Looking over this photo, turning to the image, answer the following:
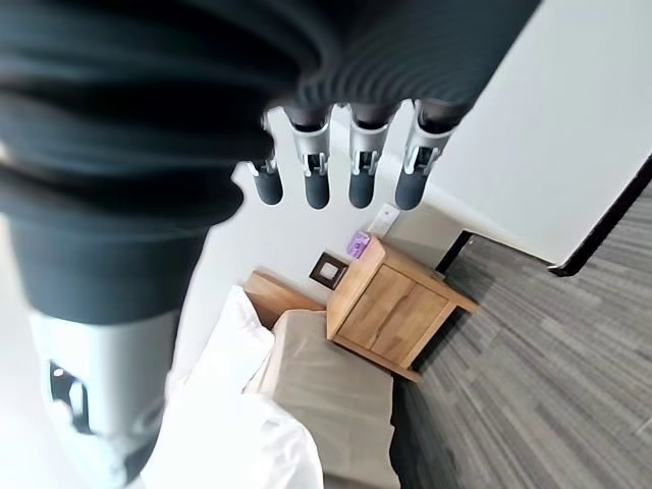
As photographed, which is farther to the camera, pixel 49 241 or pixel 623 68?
pixel 623 68

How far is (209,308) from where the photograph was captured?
4.813 feet

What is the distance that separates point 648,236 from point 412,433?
0.859 metres

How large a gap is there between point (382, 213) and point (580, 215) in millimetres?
634

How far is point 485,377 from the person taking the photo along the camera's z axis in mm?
946

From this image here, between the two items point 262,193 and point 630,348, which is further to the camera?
point 630,348

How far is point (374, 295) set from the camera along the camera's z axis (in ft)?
3.640

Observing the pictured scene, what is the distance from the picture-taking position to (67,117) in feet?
0.158

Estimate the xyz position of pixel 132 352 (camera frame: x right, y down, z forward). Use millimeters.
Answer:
(-42, 22, 76)

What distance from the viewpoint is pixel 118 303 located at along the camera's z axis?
0.224ft

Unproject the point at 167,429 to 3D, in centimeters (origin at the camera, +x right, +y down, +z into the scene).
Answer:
(-42.0, 49.7, 94.8)

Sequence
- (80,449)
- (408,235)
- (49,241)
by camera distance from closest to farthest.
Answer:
(49,241)
(80,449)
(408,235)

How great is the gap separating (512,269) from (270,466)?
0.921 meters

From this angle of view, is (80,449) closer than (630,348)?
Yes

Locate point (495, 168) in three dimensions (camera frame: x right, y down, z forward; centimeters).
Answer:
(44.9, -22.2, 78.4)

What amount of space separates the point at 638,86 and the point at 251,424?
1.179 m

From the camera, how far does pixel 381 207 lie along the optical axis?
51.39 inches

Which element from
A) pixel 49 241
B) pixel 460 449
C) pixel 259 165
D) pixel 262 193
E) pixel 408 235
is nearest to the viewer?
pixel 49 241

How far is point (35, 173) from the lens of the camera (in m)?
0.055

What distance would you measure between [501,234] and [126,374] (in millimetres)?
1050

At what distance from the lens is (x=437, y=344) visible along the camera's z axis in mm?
1208

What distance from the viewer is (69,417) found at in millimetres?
81

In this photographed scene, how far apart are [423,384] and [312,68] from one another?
127.9 cm
